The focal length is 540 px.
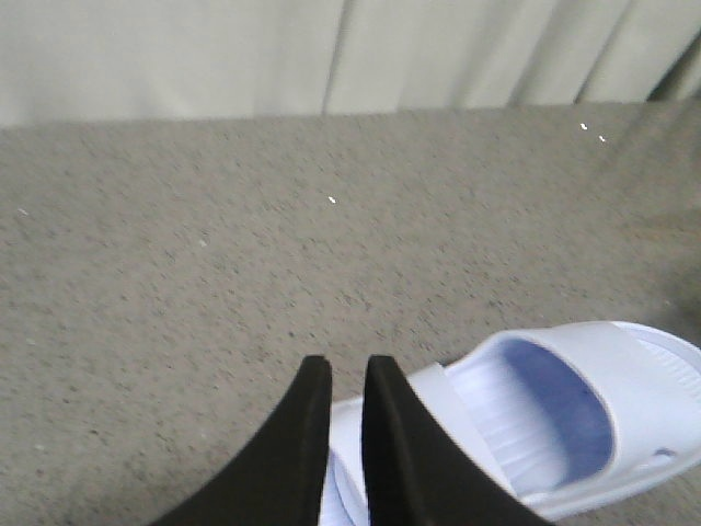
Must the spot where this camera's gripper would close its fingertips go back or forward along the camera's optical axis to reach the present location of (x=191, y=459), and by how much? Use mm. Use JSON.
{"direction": "forward", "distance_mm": 173}

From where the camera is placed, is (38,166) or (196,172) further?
(196,172)

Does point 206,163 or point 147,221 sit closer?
point 147,221

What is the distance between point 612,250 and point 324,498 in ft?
1.323

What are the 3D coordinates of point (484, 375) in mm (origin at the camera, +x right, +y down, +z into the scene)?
(82, 82, 331)

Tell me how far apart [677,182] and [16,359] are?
698 millimetres

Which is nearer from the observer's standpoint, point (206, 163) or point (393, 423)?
point (393, 423)

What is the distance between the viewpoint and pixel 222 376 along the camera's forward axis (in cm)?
32.6

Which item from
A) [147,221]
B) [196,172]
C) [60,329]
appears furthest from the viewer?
[196,172]

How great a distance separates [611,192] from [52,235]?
548 millimetres

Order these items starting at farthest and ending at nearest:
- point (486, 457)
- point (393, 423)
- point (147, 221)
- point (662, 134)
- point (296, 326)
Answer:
point (662, 134) → point (147, 221) → point (296, 326) → point (486, 457) → point (393, 423)

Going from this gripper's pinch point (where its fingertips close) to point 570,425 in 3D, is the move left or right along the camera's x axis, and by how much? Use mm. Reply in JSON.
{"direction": "right", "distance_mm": 122}

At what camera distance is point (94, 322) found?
1.068 feet

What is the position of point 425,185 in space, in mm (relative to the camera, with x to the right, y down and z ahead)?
(71, -53, 515)

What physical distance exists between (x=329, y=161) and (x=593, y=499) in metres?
0.330

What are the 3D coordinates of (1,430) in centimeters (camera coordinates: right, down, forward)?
(-17.5, 9.4, 27.2)

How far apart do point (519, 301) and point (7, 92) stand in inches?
16.59

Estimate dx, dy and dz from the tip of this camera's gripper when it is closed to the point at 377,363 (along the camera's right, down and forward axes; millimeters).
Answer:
(6, -9, -8)

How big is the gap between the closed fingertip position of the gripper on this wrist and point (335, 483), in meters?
0.162

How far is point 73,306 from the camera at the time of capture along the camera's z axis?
0.329m

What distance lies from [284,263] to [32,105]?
22.4 centimetres

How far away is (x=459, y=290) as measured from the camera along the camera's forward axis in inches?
17.03

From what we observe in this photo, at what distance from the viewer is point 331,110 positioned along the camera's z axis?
54.3 cm

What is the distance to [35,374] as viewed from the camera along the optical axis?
29.5 cm

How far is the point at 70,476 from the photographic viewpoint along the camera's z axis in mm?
268

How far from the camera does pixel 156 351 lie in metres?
0.324

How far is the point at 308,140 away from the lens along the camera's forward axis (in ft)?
1.666
